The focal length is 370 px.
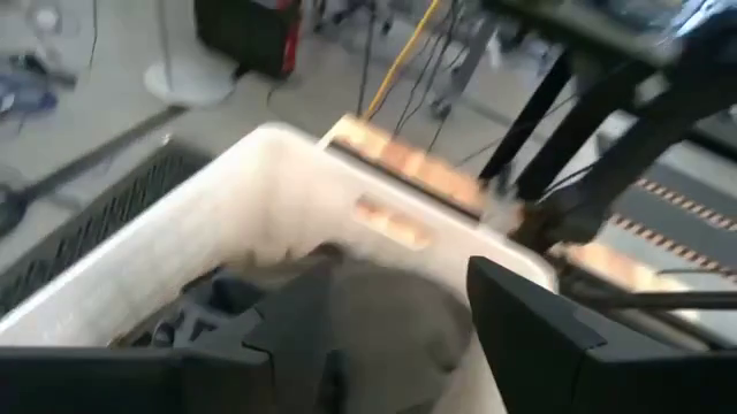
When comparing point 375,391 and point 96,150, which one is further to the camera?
point 96,150

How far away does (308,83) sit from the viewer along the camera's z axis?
2.11 metres

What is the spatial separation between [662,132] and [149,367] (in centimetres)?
53.4

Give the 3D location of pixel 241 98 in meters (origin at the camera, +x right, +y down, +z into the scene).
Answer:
(-0.652, -0.564, 1.863)

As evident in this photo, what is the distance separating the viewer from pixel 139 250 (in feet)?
0.87

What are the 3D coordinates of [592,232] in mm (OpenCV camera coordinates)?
(307, 31, 514)

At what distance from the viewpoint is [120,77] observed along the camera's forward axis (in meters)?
1.81

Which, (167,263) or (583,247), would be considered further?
(583,247)

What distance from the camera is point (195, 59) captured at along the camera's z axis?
2.00 m

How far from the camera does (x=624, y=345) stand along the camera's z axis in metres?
0.06

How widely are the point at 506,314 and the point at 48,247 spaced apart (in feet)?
2.42

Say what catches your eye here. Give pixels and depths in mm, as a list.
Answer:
- olive cloth [392, 311]: 298 mm

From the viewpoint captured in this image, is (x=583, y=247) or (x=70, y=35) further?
(x=70, y=35)

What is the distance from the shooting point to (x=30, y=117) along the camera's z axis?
1.50 meters

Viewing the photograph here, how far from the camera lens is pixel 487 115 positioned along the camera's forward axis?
7.648 ft

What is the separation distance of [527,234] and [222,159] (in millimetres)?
461

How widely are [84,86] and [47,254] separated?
1.53m

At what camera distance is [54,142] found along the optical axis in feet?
4.75
